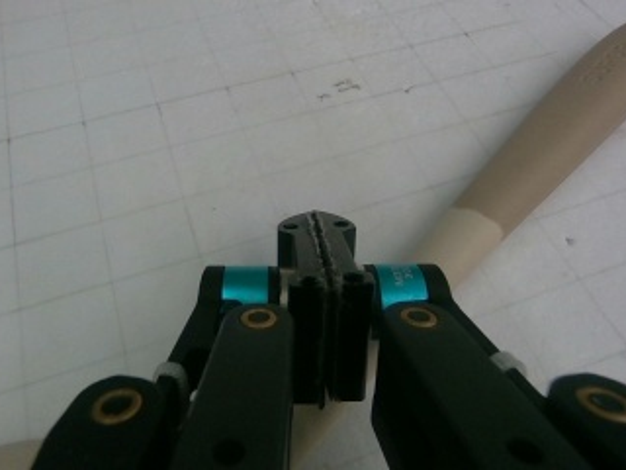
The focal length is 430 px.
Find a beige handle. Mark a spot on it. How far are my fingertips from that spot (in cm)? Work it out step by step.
Where the fingertips would meet: at (301, 259), depth ≈ 11.2 cm
Beige handle: at (615, 75), depth ≈ 13.1 cm
Ahead = object depth - fingertip depth = 13.1 - 11.2 = 1.9 cm
Right of the fingertips ≈ 9.9 cm
Down from the fingertips ≈ -5.6 cm
Total distance = sqrt(ahead^2 + right^2 + down^2) = sqrt(1.9^2 + 9.9^2 + (-5.6)^2) = 11.5 cm
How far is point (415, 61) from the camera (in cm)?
15.3
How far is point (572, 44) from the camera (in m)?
0.159
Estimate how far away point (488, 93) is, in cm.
14.6
